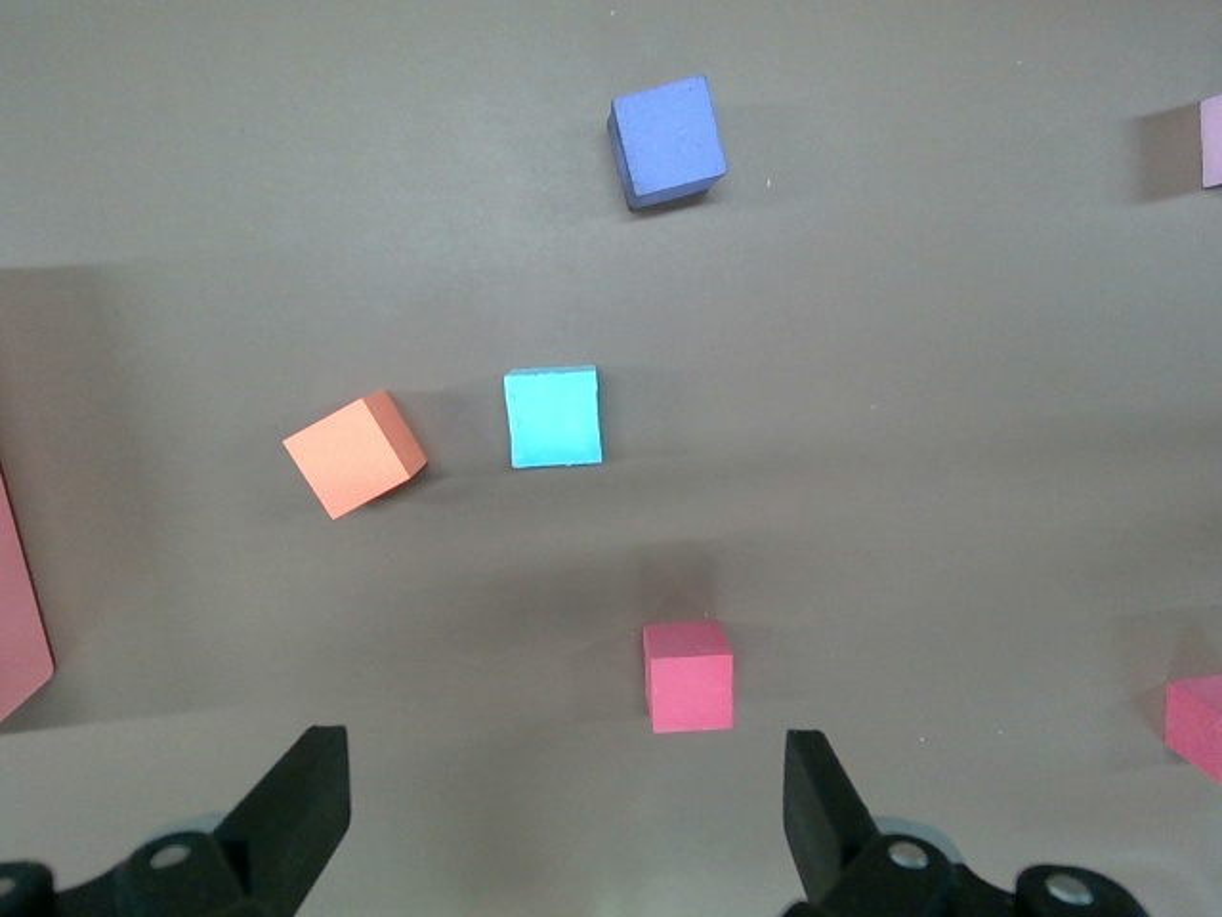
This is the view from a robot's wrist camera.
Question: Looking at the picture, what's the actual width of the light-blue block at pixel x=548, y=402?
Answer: approximately 0.058 m

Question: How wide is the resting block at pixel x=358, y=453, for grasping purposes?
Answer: approximately 0.075 m

